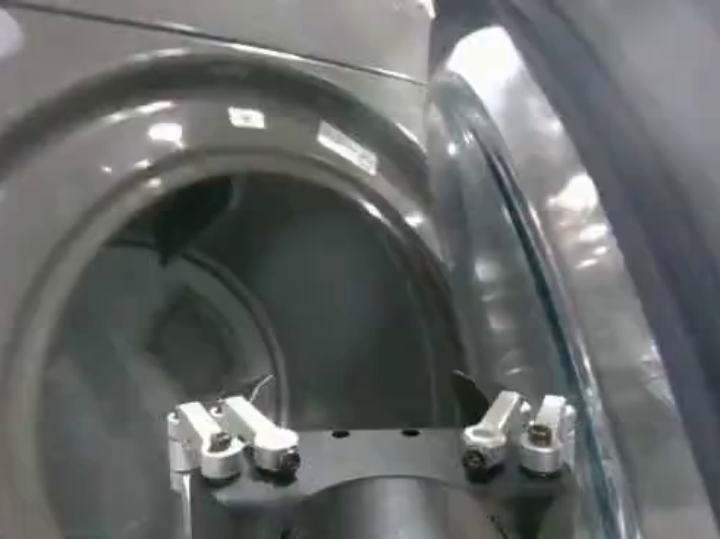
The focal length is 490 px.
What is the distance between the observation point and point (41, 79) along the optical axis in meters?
0.314

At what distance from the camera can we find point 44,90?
313 millimetres

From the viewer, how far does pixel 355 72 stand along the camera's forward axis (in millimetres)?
558

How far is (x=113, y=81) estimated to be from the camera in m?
0.349

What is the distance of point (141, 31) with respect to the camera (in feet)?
1.244

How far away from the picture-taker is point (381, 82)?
1.925 ft

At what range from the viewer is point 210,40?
0.424 meters

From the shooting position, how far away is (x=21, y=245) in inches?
11.47

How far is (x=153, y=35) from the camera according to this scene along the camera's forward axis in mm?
385
